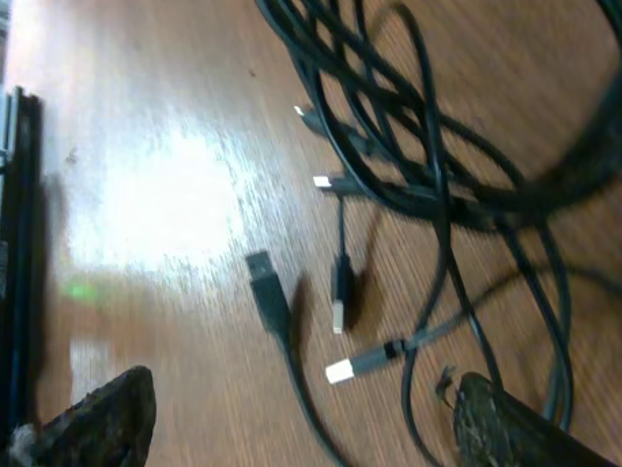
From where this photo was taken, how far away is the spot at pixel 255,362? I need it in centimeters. ~22 centimeters
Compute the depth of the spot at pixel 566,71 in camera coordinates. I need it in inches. ~8 inches
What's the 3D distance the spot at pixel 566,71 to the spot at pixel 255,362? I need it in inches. ~8 inches
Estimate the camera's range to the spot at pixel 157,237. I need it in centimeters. ~28 centimeters
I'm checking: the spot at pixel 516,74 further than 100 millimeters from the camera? yes
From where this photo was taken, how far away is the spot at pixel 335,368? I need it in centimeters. ~20 centimeters
